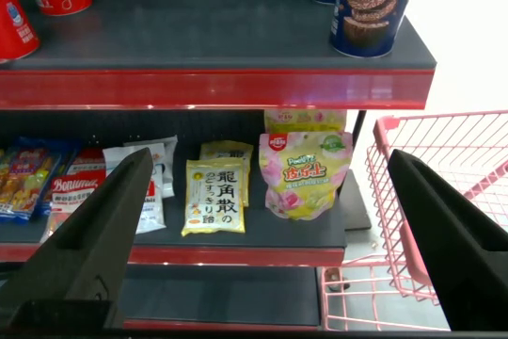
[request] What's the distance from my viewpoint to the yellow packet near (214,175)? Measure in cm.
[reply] 71.8
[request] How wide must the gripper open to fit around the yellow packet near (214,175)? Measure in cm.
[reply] 12.2
